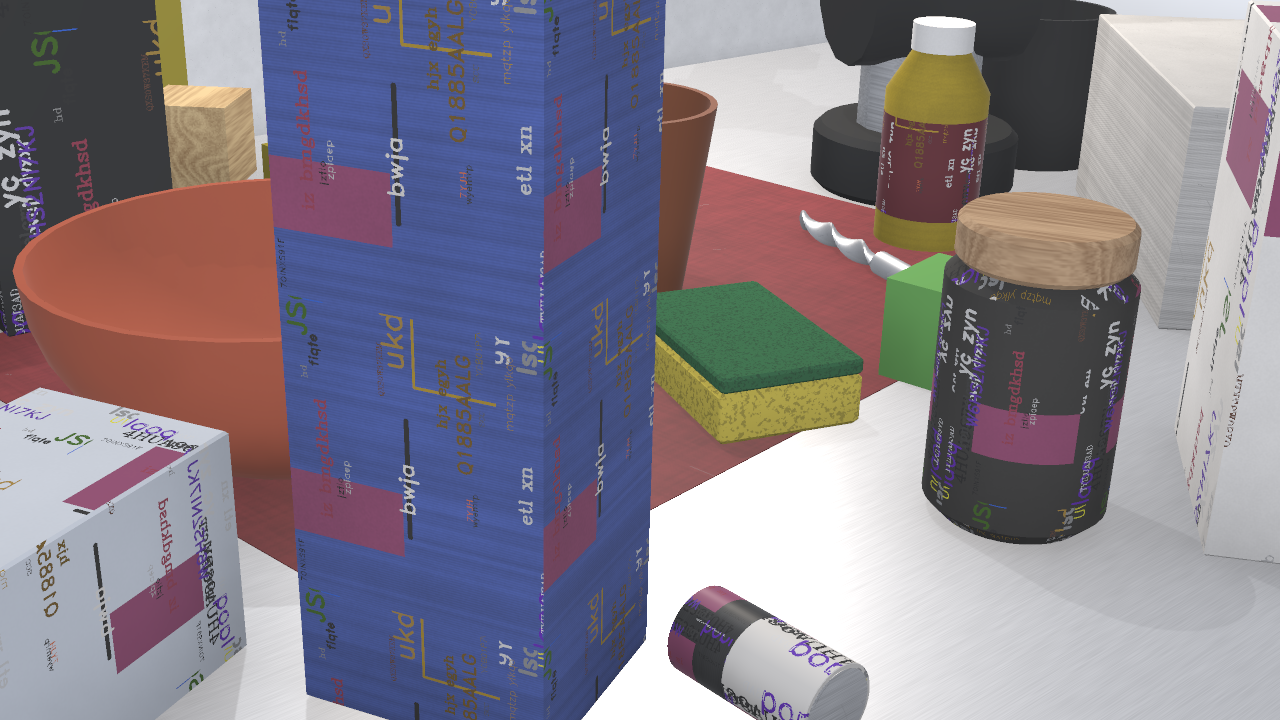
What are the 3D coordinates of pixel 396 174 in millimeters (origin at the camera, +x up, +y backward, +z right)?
(41, -347, -54)

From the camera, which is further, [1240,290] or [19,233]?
[19,233]

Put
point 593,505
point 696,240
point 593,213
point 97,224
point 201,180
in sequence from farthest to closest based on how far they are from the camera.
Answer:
point 201,180
point 696,240
point 97,224
point 593,505
point 593,213

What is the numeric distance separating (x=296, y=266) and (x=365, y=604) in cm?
9.0

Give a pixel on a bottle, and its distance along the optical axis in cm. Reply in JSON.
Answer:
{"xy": [931, 138], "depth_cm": 75.3}

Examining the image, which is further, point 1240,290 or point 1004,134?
point 1004,134

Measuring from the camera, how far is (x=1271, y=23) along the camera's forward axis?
486 mm

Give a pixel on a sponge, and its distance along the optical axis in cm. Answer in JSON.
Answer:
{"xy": [752, 363], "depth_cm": 56.9}

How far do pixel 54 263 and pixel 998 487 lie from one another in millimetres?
334

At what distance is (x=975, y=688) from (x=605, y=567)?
11.1cm

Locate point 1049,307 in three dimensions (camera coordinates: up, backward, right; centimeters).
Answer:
(1.6, -46.8, 12.3)

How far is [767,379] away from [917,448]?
61mm

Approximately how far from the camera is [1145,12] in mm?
1388

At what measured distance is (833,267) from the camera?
75.0 cm

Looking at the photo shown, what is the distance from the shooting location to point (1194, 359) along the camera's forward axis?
559mm

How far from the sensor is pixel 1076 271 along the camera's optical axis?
0.465m

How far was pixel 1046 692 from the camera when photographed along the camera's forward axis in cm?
42.9

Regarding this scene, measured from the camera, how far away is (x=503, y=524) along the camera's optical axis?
1.213 feet

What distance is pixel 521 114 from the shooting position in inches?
12.95
